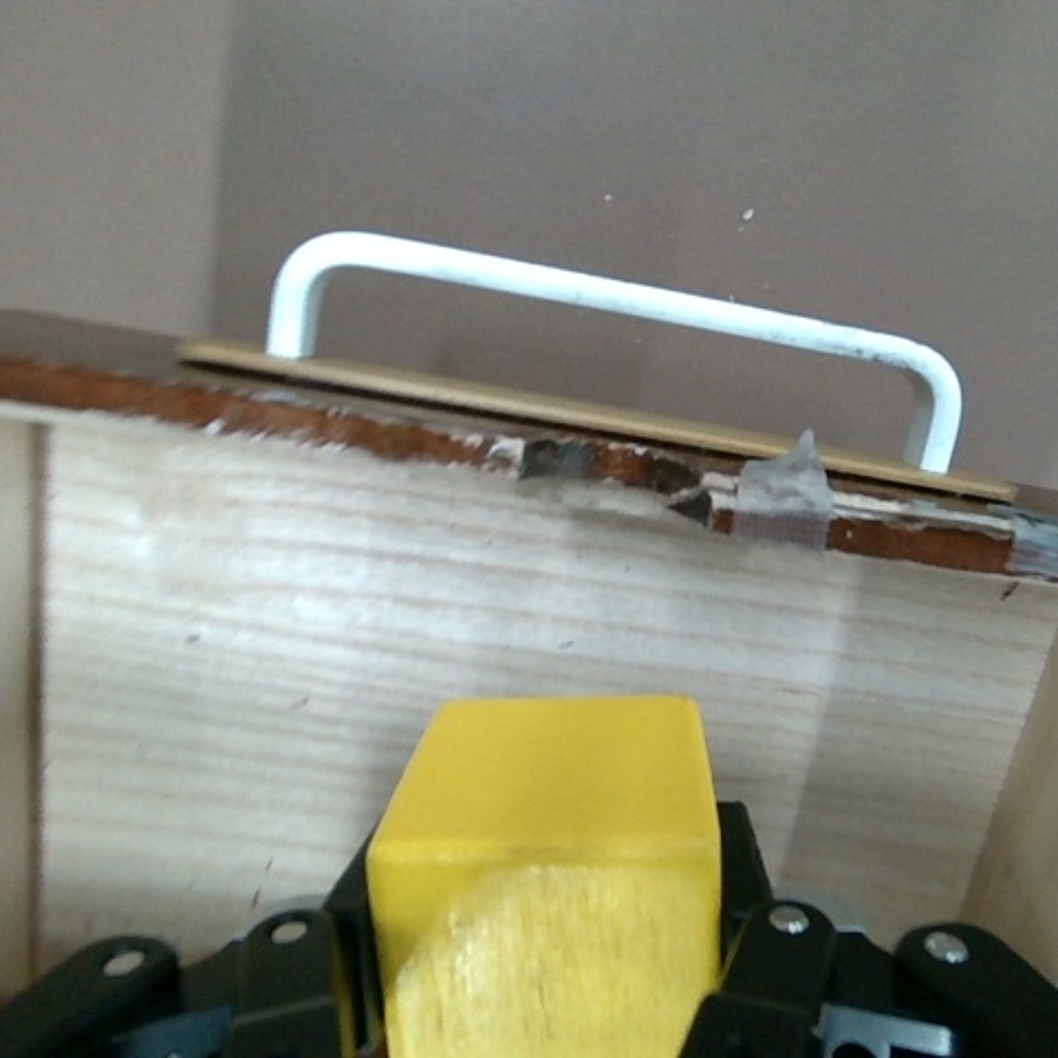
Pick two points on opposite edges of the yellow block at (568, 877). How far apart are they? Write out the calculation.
True size ~ 4.8 cm
Endpoints: (369, 877), (719, 877)
Size in the image = 719 - 369 = 350 px
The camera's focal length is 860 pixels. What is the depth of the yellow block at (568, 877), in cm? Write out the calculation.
Depth = focal length * true size / size in the image = 860 * 4.8 / 350 = 11.8 cm
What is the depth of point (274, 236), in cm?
32.3
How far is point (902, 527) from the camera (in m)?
0.179
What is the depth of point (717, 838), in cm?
11.7
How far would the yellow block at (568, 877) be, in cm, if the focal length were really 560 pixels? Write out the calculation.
Depth = focal length * true size / size in the image = 560 * 4.8 / 350 = 7.7 cm
